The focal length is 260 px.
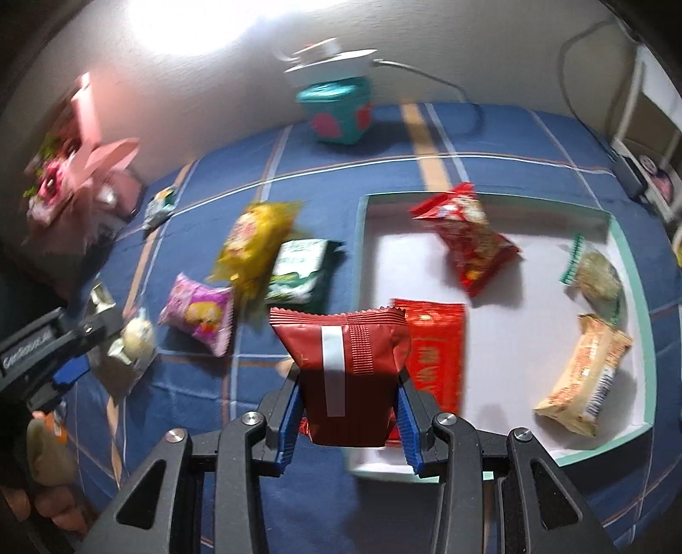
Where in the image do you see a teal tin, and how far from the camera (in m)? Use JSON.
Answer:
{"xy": [341, 111], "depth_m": 0.262}

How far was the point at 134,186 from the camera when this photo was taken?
400mm

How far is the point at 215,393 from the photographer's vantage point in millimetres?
218

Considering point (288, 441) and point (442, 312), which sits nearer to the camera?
point (288, 441)

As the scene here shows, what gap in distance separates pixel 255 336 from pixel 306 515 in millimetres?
169

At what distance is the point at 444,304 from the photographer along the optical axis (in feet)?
0.658

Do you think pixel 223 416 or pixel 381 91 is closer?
pixel 223 416

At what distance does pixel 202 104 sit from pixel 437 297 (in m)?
0.477

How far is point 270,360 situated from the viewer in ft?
0.722

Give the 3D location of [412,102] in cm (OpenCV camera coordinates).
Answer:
(11.1, -32.7, 33.4)

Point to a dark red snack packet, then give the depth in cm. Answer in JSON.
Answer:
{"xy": [345, 375], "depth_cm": 9.4}

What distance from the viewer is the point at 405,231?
23.8 centimetres

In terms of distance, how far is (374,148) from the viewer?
0.298 metres

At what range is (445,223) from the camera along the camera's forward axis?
0.190 m

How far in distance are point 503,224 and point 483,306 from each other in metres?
0.093

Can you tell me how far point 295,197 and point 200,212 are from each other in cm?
16.0

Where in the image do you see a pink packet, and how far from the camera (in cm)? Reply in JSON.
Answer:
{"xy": [200, 310], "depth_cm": 21.8}

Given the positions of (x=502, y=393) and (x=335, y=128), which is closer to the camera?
(x=502, y=393)

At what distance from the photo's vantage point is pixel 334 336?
98 mm

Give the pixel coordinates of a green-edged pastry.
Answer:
[597,277]

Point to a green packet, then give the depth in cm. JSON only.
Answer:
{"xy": [302, 272], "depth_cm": 21.6}

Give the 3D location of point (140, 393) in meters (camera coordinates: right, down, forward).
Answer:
(-0.255, 0.116, 0.236)

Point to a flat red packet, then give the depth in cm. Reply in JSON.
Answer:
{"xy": [434, 353], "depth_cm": 18.1}
